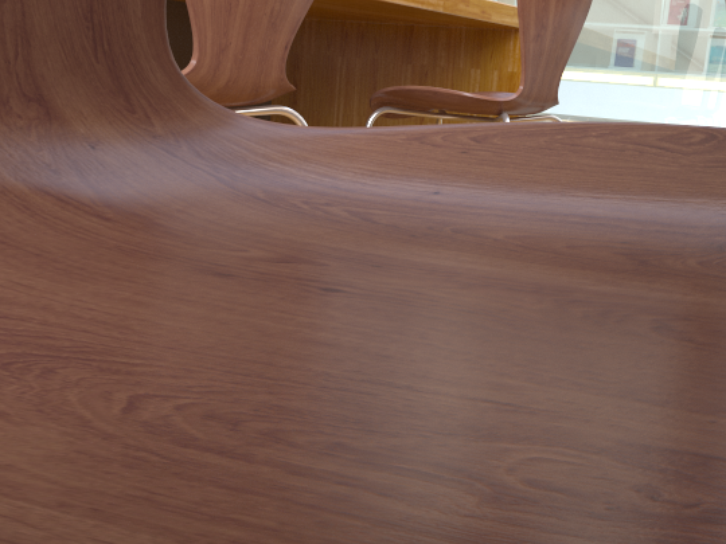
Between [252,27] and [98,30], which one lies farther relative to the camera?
[252,27]

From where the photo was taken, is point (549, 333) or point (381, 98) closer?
point (549, 333)

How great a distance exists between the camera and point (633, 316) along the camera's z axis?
0.24m

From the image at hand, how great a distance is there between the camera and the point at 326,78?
3.14m

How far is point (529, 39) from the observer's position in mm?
2177

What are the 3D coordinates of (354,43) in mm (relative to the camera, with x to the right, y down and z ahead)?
(-22, -594, 3086)

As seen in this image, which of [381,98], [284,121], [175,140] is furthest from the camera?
[284,121]

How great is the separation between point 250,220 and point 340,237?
0.08 feet

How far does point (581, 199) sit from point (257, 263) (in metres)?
0.13

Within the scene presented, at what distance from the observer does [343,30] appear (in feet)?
10.2

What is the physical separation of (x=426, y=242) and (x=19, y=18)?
12cm

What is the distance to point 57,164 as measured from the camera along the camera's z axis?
0.99 feet

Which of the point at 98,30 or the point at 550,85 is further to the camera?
the point at 550,85

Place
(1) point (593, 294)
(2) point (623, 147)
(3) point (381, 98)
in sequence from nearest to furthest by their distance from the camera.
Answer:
(1) point (593, 294) → (2) point (623, 147) → (3) point (381, 98)

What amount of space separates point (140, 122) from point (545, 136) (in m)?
0.14

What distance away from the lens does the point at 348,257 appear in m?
0.29

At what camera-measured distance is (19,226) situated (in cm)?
27

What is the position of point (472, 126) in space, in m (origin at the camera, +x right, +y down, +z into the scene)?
(0.04, -0.05, 0.41)

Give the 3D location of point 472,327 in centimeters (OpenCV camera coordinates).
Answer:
(2, 1, 22)

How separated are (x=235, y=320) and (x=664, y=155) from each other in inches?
8.1

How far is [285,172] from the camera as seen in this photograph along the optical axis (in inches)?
14.4

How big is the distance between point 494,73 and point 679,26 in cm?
46

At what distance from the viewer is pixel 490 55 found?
2.90 m
